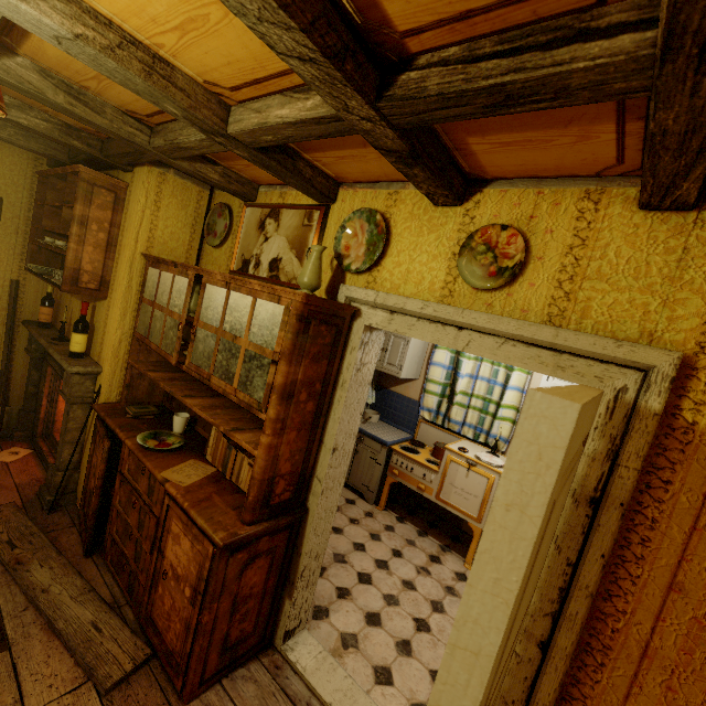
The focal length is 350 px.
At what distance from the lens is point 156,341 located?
2506mm

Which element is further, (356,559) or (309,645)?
(356,559)

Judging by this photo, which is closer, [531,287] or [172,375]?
[531,287]

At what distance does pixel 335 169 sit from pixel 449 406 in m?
3.11

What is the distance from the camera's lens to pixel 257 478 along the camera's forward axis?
5.96ft

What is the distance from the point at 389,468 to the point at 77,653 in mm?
2952

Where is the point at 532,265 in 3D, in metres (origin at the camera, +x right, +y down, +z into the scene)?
(0.77, -0.38, 1.52)

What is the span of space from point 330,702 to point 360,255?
254 centimetres

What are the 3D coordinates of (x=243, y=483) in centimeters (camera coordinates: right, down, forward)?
(-67, 80, 215)

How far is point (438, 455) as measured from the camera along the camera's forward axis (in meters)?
4.09

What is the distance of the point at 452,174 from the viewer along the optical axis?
158 centimetres

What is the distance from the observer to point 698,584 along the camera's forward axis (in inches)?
45.5

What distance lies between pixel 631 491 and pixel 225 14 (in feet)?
6.57

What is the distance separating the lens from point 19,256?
141 inches

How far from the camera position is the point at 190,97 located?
1458 millimetres

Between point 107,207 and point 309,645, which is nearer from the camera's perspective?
point 309,645

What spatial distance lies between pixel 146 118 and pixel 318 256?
4.11 ft

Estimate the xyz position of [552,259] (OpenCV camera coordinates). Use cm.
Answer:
(83, -39, 147)

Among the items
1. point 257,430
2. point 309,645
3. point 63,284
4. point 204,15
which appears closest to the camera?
point 204,15

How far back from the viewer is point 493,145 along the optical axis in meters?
1.36

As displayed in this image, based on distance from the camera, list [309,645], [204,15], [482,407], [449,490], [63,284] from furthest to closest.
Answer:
[482,407] > [449,490] > [63,284] > [309,645] > [204,15]

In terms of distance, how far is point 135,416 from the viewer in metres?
2.75

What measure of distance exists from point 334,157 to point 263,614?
266 cm
